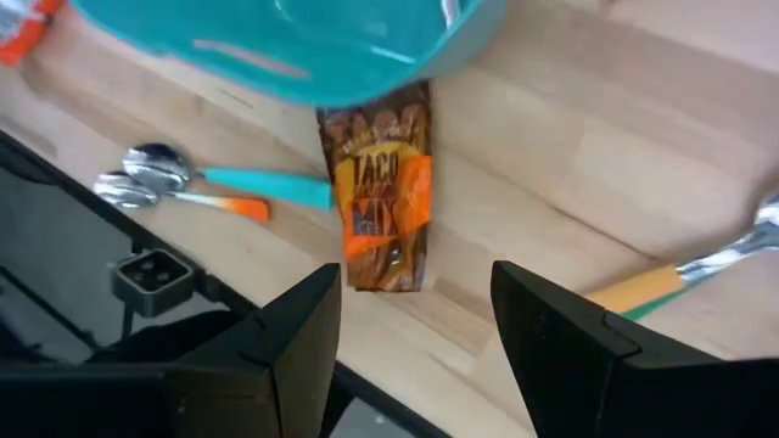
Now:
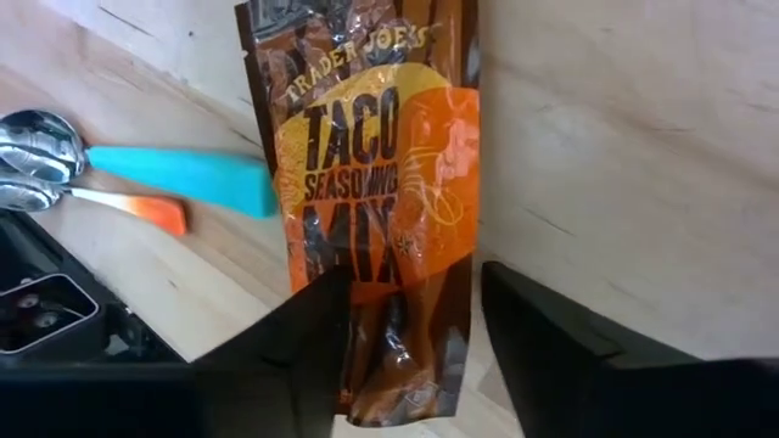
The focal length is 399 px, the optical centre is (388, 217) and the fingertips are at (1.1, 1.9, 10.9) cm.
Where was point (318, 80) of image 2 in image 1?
[359, 144]
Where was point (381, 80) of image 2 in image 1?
[390, 147]
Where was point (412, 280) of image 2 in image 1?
[402, 233]
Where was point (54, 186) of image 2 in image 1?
[159, 192]
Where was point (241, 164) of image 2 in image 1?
[314, 182]
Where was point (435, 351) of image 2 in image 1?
[412, 260]
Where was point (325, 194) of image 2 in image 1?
[363, 196]
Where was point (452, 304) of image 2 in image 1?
[421, 242]
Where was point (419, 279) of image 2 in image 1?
[406, 232]
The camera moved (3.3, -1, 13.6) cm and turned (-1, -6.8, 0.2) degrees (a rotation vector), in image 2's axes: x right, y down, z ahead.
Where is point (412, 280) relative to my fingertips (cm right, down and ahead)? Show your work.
In image 1: (402, 233)
Lens distortion: small
With the camera's turn undone = (402, 233) rotated by (1, 6.8, -0.2) degrees = (450, 226)
Shift in y = 226 − 280 = -54 px
Pixels from centre = 226 − 217 = 9 px
Depth = (focal length × move down − pixels from centre × move ahead) / shift = (399 × (-1) − 9 × 13.6) / (-54) = (-399 − 122.4) / (-54) = -521.4 / (-54) = 9.7 cm
Right of the camera = (x − centre x) × depth / focal length = (412 − 388) × 9.7 / 399 = 0.6 cm
Down from the camera = (y − centre y) × depth / focal length = (280 − 217) × 9.7 / 399 = 1.5 cm
Offset = (right, down, depth) − fingertips = (0.6, 1.5, 9.7) − (1.1, 1.9, 10.9) = (-0.5, -0.4, -1.2) cm
Would the fingertips close on that exact spot? yes
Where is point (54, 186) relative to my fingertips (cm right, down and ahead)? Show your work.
In image 1: (159, 192)
Lens distortion: small
With the camera's turn undone = (159, 192) rotated by (1, 6.8, -0.2) degrees = (218, 187)
Shift in x = 218 − 54 = 164 px
Pixels from centre = 218 − 388 = -170 px
Depth = (focal length × move right − pixels from centre × move ahead) / shift = (399 × 3.3 − (-170) × 13.6) / 164 = (1316.7 − (-2312)) / 164 = 3628.7 / 164 = 22.1 cm
Right of the camera ≈ -18.8 cm
Down from the camera ≈ -1.7 cm
Offset = (right, down, depth) − fingertips = (-18.8, -1.7, 22.1) − (1.1, 1.9, 10.9) = (-19.9, -3.6, 11.2) cm
Would the fingertips close on that exact spot? no
